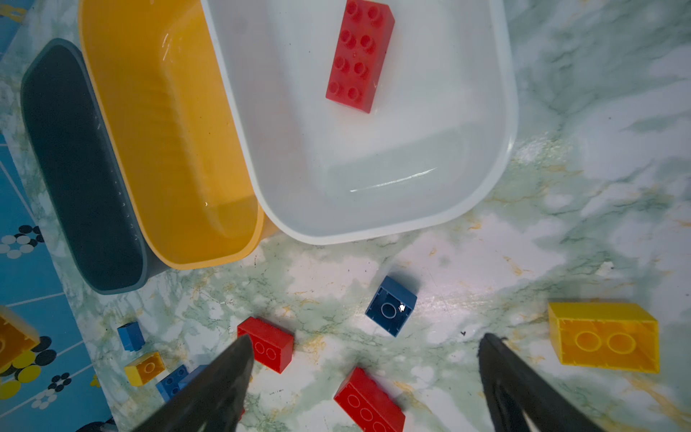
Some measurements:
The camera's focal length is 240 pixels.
1. How broad is the blue brick at 392,305? Answer in a sentence.
The real width of the blue brick at 392,305 is roughly 3.0 centimetres.
2. Work out which of the long red lego at 368,18 and the blue brick at 392,305 is closer to the camera. Answer in a sentence.
Between the long red lego at 368,18 and the blue brick at 392,305, the lens is nearest to the long red lego.
3. how far is the yellow brick at 601,335 from the long red lego at 368,18 in real life
Reply in plain English.
Straight-line distance, the long red lego at 368,18 to the yellow brick at 601,335: 24.4 centimetres.
